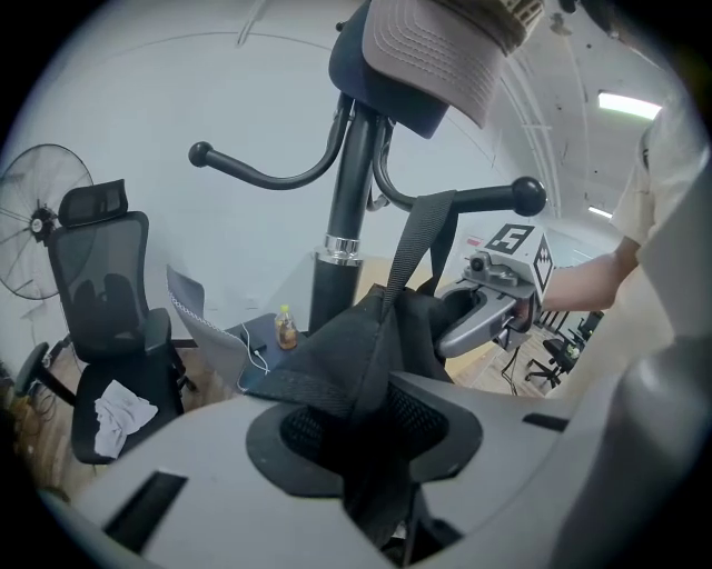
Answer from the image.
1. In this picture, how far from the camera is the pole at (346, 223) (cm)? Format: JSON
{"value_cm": 14.0}
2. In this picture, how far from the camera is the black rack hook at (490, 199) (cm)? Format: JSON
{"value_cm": 7.5}
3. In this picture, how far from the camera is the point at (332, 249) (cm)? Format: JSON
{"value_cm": 14.6}
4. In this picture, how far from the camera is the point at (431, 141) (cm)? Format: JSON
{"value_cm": 108.6}
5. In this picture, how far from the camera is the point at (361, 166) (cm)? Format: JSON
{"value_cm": 11.8}
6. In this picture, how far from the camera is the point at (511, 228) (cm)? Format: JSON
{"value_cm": 17.5}
